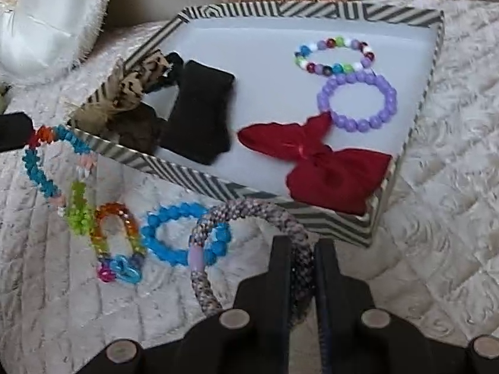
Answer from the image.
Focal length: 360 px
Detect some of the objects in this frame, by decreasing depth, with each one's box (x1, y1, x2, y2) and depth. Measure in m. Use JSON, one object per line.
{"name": "colorful bead bracelet", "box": [294, 36, 375, 76], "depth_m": 0.342}
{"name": "purple bead bracelet", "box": [317, 70, 398, 133], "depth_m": 0.265}
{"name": "colorful bead bracelet", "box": [141, 203, 232, 266], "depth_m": 0.224}
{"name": "colorful bead bracelet", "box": [89, 203, 145, 285], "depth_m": 0.222}
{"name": "red bow", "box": [237, 113, 392, 215], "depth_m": 0.207}
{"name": "white striped tray", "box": [74, 1, 444, 247], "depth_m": 0.190}

